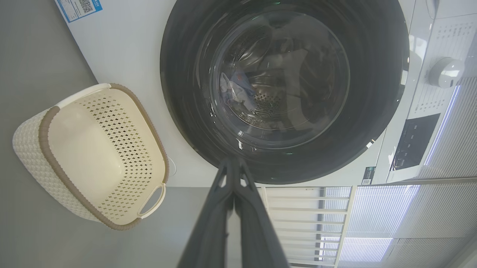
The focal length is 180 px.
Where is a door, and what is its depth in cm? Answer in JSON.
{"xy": [186, 92], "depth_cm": 39.0}
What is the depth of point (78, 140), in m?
0.419
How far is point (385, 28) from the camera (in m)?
0.276
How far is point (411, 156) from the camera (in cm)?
42.3
